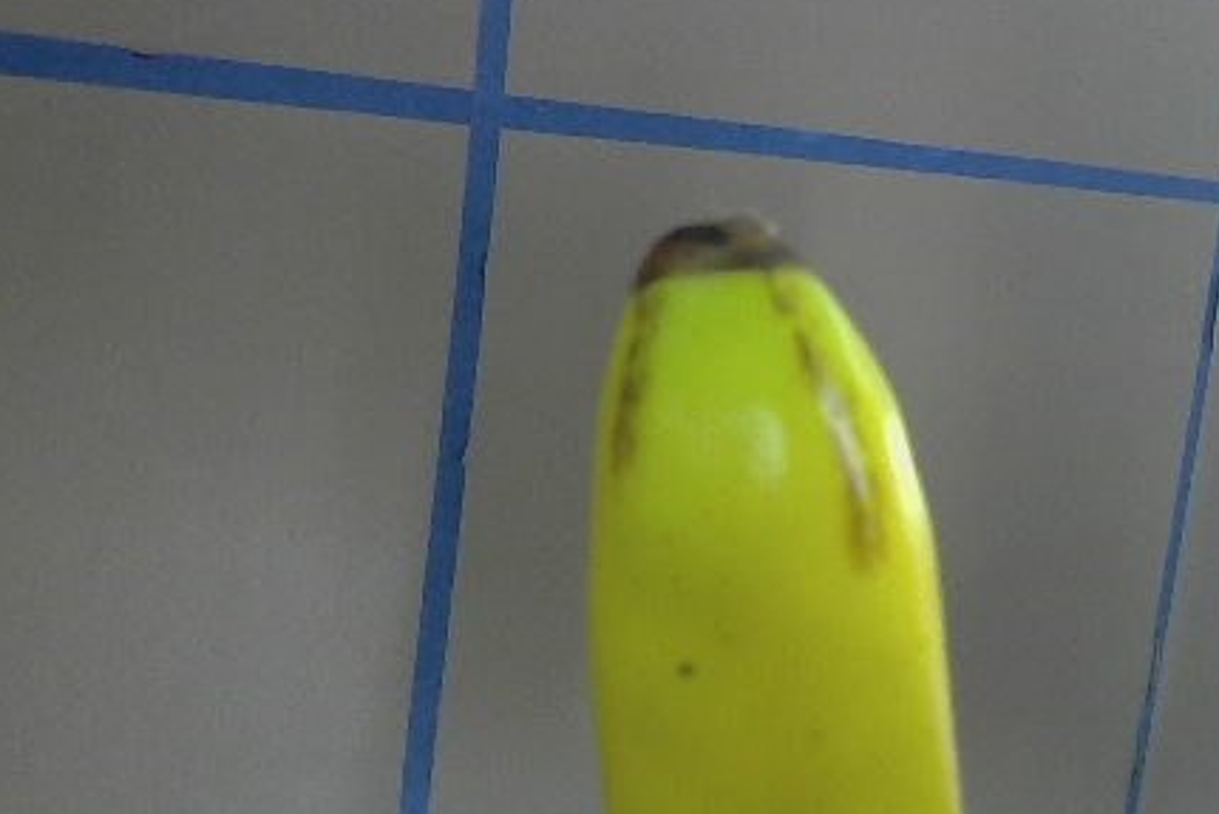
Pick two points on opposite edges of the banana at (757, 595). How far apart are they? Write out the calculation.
Real size ≈ 3.5 cm
Endpoints: (592, 611), (936, 578)
Size in pixels = √((936 - 592)² + (611 - 578)²) = 346 px
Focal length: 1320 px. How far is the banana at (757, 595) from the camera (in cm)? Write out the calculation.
Distance from the camera = focal length × real size / size in pixels = 1320 × 3.5 / 346 = 13.4 cm
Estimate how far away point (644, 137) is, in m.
0.41
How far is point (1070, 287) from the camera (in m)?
0.55
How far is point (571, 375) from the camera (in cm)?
41.0
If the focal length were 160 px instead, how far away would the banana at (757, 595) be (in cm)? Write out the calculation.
Distance from the camera = focal length × real size / size in pixels = 160 × 3.5 / 346 = 1.6 cm
